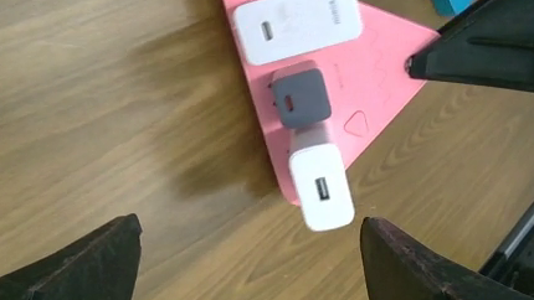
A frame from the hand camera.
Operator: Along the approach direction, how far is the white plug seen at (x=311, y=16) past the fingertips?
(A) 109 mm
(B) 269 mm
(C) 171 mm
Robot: A
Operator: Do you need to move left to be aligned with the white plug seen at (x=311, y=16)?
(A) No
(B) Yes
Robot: A
